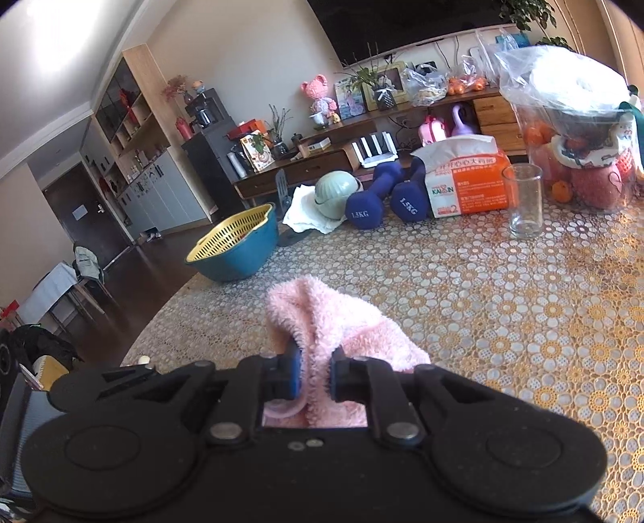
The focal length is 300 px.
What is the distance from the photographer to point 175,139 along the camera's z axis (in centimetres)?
265.1

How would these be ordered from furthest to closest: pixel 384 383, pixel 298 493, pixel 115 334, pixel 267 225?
pixel 115 334, pixel 267 225, pixel 384 383, pixel 298 493

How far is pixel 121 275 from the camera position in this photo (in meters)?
3.559

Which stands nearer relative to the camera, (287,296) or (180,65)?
(287,296)

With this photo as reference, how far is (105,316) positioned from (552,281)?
3.425 metres

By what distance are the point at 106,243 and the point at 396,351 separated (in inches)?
217.07

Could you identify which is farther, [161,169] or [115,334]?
[161,169]

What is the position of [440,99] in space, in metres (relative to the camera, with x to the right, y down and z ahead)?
(0.636, -0.886, 1.243)

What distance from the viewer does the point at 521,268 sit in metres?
0.267

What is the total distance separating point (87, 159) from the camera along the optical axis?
12.777ft

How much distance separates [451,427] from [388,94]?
186.3cm

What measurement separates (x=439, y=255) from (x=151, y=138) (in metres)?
3.699

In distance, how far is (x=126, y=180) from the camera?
12.060 ft

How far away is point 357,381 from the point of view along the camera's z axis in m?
0.090

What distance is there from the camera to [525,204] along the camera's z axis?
27.7 centimetres

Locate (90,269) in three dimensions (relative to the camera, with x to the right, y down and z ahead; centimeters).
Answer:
(-244.3, -5.2, 257.9)

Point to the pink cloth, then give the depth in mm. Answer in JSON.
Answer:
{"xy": [333, 322], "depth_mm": 130}

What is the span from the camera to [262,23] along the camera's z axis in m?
1.611
